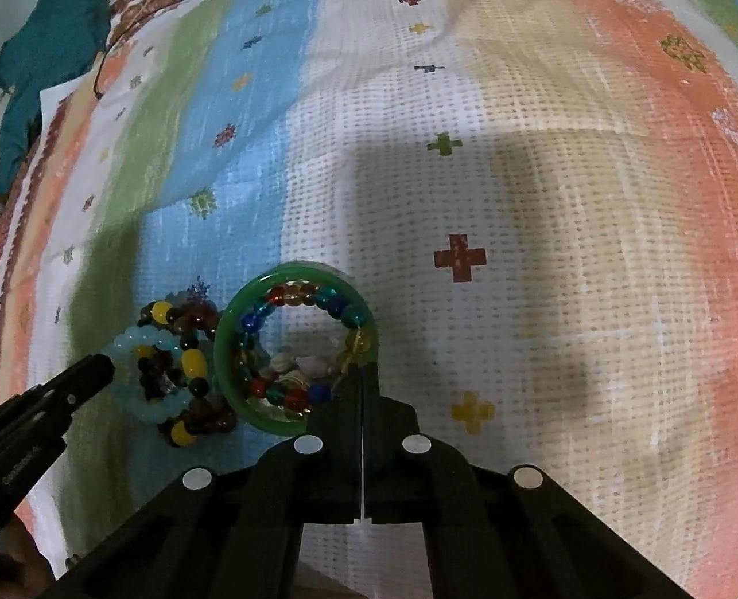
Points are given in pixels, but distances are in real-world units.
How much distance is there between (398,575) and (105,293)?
257 millimetres

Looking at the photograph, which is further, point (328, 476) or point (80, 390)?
point (80, 390)

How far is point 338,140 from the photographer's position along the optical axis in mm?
170

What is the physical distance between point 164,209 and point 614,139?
27.0cm

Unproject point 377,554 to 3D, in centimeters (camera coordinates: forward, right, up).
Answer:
(11.9, 0.4, -10.6)

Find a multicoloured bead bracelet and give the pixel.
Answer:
(259, 313)

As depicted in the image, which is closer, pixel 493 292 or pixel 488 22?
pixel 493 292

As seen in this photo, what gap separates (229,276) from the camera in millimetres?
174

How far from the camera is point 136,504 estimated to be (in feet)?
0.522

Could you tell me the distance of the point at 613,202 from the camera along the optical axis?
121mm

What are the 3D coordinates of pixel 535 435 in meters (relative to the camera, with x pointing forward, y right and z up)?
(0.112, 0.061, -0.050)

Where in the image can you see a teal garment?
[53,27]

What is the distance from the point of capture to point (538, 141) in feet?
0.451

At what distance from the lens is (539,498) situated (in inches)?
2.25

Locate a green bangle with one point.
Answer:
[226,372]

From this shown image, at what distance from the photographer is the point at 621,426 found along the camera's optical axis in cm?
10.3

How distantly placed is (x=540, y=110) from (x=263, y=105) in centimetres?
17.2

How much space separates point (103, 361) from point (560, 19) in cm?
35.2

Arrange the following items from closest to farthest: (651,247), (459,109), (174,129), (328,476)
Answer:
1. (328,476)
2. (651,247)
3. (459,109)
4. (174,129)

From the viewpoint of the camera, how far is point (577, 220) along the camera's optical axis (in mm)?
125
